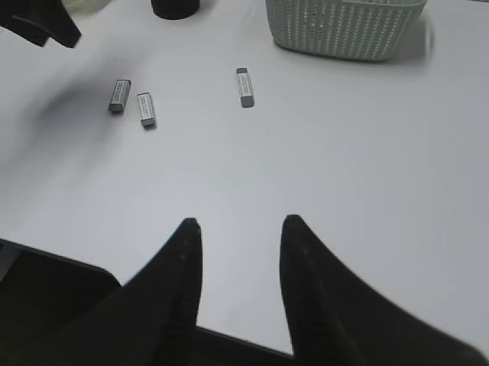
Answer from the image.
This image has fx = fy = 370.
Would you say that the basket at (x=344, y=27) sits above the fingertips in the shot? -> Yes
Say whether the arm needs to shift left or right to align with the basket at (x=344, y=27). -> Right
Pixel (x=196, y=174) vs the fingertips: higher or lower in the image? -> Higher
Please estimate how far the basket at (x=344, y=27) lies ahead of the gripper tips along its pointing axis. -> 37.9 cm
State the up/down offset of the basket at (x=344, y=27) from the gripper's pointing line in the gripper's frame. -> 4.1 cm up
